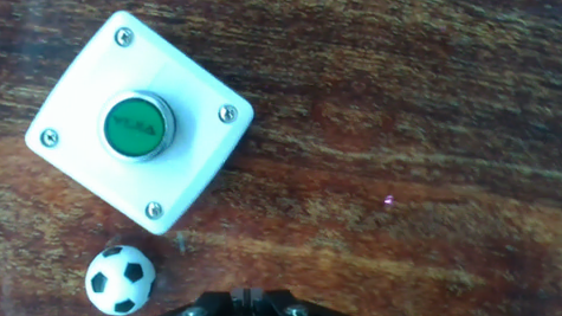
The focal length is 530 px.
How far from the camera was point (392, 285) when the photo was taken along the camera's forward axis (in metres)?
0.316

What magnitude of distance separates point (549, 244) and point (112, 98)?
0.261m

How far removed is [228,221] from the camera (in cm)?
30.3

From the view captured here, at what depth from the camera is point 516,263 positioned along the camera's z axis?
0.322m

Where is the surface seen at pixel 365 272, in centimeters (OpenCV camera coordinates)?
(4.9, 6.6, 31.4)

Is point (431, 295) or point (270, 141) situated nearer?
point (270, 141)

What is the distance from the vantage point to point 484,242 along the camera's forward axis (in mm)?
318

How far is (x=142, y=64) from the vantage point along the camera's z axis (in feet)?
0.707

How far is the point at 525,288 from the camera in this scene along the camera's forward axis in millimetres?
324

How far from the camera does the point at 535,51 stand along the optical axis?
0.306 meters

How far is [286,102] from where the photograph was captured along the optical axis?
0.975ft

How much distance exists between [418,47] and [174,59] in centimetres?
14.7

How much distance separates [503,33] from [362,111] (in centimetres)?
8.8

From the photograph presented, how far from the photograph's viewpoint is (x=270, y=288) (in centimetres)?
30.9

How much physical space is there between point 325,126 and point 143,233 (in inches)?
4.69

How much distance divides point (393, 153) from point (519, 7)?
0.105 m

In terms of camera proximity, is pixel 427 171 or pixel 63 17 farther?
pixel 427 171

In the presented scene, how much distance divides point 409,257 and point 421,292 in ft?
0.075

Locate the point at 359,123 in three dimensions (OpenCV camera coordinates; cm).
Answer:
(4.4, -1.9, 30.2)

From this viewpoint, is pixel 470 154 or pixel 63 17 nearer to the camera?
pixel 63 17

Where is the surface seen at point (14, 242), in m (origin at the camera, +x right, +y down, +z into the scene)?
(-0.148, 0.047, 0.293)
